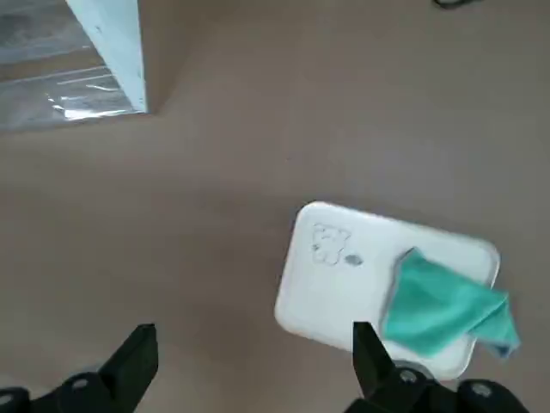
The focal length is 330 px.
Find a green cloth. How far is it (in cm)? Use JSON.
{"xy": [443, 306], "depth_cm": 47.1}
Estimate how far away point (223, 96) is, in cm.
55.4
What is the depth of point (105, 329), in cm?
63.0
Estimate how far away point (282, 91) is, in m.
0.53
